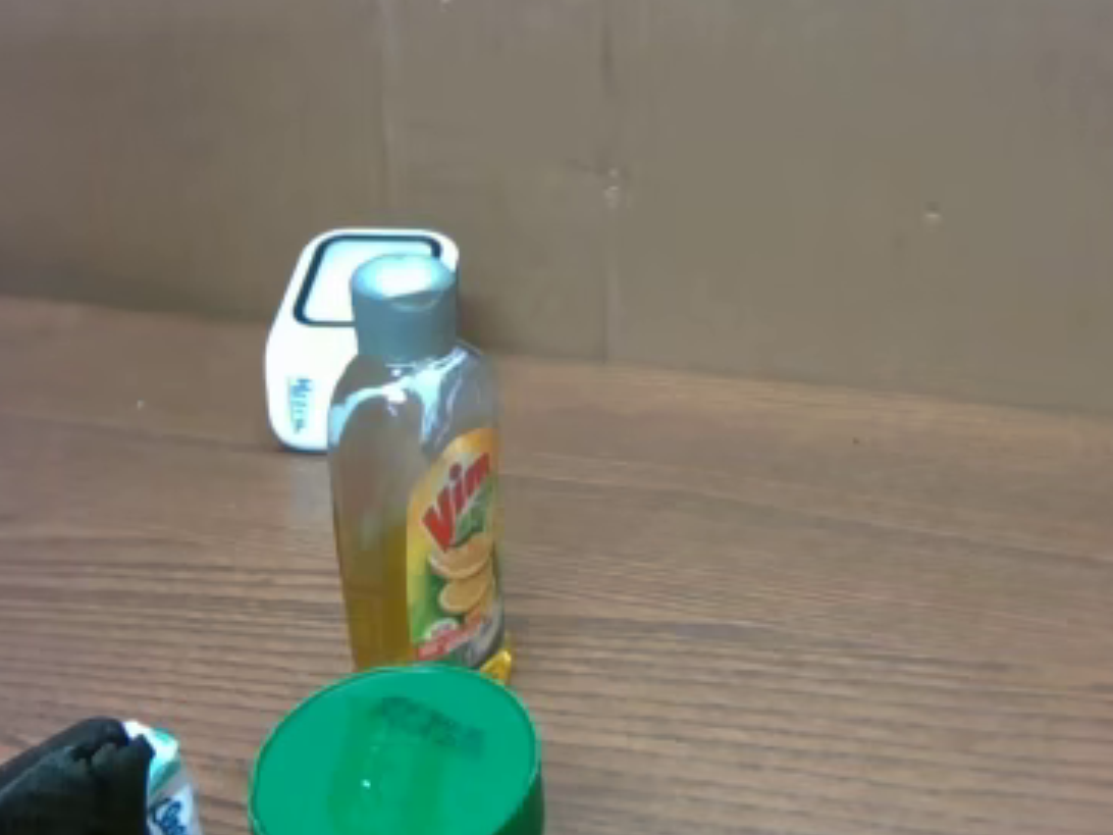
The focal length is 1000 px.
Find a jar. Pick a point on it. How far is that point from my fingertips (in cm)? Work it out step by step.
Where the fingertips would meet: pixel (665, 776), depth: about 9.5 cm
Jar: pixel (392, 799), depth: about 21.2 cm
Forward = object depth - fingertip depth = 21.2 - 9.5 = 11.7 cm
Right of the fingertips: about -5.9 cm
Down from the fingertips: about 4.9 cm
Total distance = sqrt(forward^2 + right^2 + down^2) = sqrt(11.7^2 + (-5.9)^2 + 4.9^2) = 14.0 cm
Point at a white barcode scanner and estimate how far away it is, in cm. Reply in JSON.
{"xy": [313, 337], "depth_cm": 51.2}
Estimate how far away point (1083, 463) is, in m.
0.549
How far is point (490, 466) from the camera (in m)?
0.320
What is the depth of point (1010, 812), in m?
0.326
